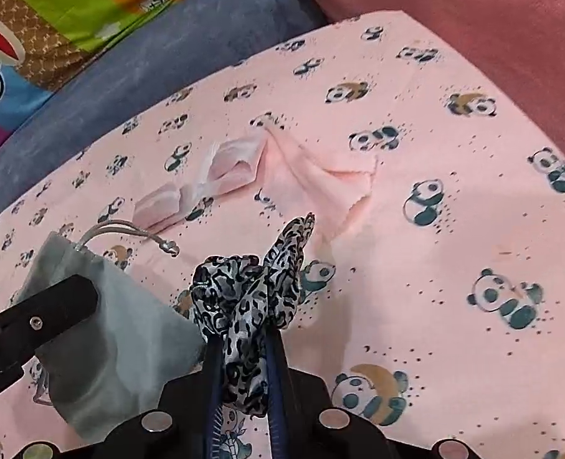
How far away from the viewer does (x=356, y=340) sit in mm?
173

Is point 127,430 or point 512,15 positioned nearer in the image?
point 127,430

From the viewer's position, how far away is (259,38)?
632 mm

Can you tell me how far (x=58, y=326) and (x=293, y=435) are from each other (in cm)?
9.5

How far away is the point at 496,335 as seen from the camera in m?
0.15

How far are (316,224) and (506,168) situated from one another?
4.68 inches

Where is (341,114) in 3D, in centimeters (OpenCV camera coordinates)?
(4.5, -8.5, 27.8)

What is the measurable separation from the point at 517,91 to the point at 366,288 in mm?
342

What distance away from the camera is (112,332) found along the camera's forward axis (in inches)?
5.34

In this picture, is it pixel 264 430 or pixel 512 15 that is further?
pixel 512 15

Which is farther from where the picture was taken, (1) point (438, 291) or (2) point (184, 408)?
(1) point (438, 291)

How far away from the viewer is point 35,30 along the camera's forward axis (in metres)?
0.67

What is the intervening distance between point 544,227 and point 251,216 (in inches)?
6.95

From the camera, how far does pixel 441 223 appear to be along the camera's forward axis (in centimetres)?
19.2

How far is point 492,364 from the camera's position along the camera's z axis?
140 millimetres

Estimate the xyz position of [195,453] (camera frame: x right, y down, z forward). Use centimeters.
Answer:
(-1.7, 4.5, 6.7)

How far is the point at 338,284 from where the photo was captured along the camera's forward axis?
0.638 feet
